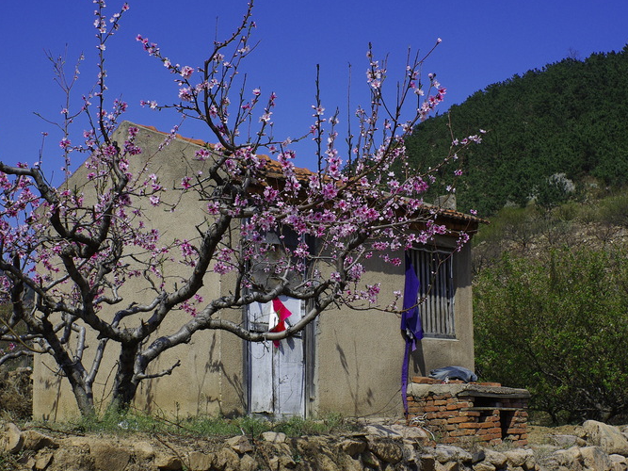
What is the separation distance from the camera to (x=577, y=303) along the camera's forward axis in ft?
45.5

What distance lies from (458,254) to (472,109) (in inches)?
1457

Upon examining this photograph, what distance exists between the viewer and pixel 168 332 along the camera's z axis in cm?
983

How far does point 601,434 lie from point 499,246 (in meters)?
22.6

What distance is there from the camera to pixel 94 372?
8619 mm

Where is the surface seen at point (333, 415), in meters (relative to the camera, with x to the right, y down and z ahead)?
(0.23, 2.13, 9.16)

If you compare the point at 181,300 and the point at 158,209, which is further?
the point at 158,209

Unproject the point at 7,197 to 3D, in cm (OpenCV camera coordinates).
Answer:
(-322, -40, 810)

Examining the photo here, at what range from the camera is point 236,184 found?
23.9 ft

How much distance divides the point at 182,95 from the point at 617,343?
32.4ft

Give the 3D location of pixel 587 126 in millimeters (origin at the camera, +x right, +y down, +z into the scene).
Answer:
(14896, -5912, 41553)

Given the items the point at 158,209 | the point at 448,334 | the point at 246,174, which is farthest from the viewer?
the point at 448,334

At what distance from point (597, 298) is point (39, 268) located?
9.63m

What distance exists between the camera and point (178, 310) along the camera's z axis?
9.85 metres

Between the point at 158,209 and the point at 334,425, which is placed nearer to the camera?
the point at 334,425

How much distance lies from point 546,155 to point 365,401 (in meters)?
32.7

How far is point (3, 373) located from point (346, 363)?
6745 mm

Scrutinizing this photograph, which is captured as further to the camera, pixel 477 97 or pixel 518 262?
pixel 477 97

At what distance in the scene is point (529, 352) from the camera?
46.6 feet

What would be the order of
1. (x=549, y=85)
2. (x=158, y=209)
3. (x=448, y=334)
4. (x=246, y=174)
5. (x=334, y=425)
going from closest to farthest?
(x=246, y=174) < (x=334, y=425) < (x=158, y=209) < (x=448, y=334) < (x=549, y=85)

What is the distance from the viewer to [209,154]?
7.75 meters

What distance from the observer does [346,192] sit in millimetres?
7965

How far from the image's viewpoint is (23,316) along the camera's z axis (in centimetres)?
686
